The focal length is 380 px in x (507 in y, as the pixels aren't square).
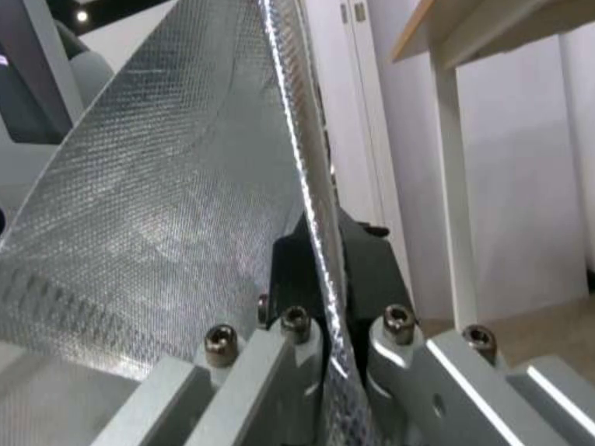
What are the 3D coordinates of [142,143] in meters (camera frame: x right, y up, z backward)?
(-0.063, 0.024, -0.154)

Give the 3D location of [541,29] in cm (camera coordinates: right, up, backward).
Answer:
(49.2, 29.2, -75.6)

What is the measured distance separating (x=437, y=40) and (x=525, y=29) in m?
0.170

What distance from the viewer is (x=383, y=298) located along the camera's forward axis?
0.107 metres

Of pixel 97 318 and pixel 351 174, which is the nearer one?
pixel 97 318

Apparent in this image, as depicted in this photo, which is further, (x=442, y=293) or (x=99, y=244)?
(x=442, y=293)

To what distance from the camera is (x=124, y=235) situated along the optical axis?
0.512 feet

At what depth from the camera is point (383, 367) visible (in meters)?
0.093

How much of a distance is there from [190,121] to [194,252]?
4.3 centimetres

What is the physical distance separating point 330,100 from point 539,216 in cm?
78.8

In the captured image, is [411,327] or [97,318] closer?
[411,327]

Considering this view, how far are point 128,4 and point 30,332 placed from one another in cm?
455.3

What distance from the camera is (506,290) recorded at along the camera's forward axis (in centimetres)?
134.3

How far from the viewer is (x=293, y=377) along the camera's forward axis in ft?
0.292

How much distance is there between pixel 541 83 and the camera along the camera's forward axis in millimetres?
1264

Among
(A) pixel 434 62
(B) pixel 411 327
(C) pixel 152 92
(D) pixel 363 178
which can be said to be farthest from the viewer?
(D) pixel 363 178

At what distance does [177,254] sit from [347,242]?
0.263ft

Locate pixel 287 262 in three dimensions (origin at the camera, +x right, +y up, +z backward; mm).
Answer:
(-3, -9, -117)

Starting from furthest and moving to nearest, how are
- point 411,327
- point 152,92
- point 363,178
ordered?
point 363,178 > point 152,92 > point 411,327

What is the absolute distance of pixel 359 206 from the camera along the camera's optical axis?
1.237 meters

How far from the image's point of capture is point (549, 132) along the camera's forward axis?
1281mm

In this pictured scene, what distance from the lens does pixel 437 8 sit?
56.5cm

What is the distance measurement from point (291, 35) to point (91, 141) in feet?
0.286
